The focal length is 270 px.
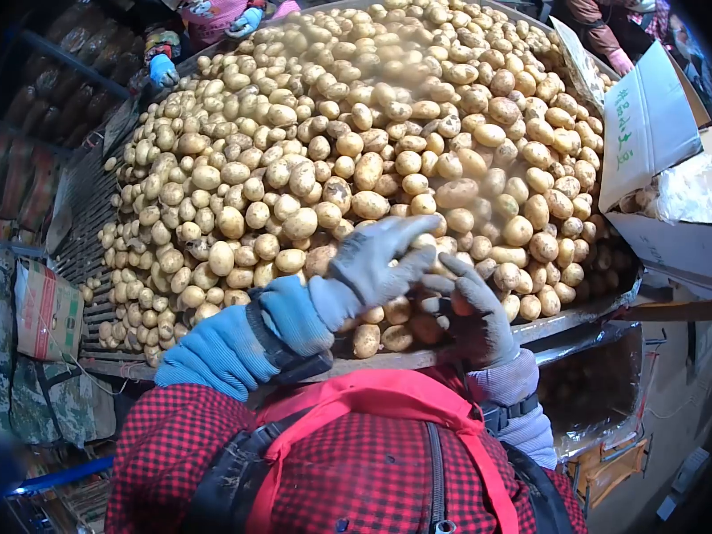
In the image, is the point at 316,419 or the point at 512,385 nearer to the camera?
the point at 316,419

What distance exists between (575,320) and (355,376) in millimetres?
403

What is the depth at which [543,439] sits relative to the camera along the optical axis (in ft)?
0.89

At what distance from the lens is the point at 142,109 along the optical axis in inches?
26.47

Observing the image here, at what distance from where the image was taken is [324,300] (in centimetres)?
28.5

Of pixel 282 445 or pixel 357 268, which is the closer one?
pixel 282 445

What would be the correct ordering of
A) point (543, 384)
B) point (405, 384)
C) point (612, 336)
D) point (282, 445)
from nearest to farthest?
point (282, 445)
point (405, 384)
point (612, 336)
point (543, 384)

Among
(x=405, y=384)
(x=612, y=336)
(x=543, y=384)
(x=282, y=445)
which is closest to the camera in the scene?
(x=282, y=445)

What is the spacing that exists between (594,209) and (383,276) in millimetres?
472

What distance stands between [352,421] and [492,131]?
0.51 meters

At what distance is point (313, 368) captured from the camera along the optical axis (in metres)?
0.31

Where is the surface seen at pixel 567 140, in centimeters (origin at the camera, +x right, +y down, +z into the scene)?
(40.3, -24.1, 36.2)

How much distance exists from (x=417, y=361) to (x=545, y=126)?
47.8 centimetres

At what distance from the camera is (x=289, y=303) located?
26.2 cm

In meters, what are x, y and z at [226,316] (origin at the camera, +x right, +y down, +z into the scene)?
(-0.139, 0.053, 0.269)

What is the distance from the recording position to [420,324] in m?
0.42

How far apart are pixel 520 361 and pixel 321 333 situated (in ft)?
0.86

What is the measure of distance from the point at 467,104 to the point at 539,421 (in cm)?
53.6

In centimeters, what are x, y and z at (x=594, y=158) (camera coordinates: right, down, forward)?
(48.3, -22.2, 35.9)

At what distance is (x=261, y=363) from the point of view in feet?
0.87

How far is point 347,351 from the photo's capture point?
0.48 m

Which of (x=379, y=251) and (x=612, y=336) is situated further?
(x=612, y=336)

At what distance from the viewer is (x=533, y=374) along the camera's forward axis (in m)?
0.29
